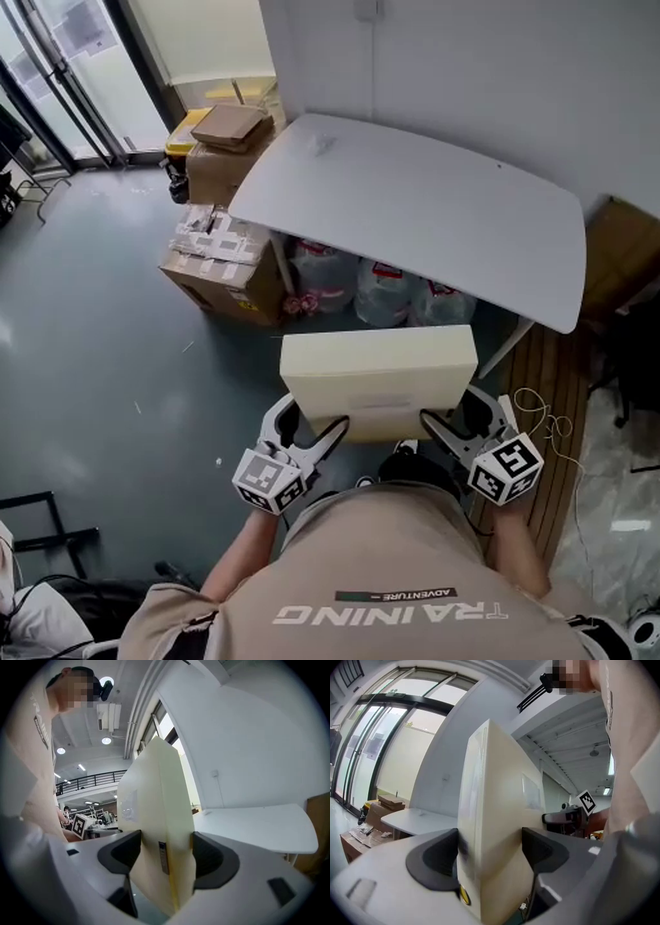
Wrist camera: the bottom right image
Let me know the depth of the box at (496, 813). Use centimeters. 7.4 centimeters.
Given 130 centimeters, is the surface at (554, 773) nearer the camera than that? No.
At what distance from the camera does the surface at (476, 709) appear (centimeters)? 120.4 centimeters.
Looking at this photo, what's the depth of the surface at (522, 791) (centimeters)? 11.0 centimeters.
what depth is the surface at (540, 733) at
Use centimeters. 147.0 centimeters.
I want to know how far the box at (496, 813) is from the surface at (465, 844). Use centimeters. 3.9 centimeters.
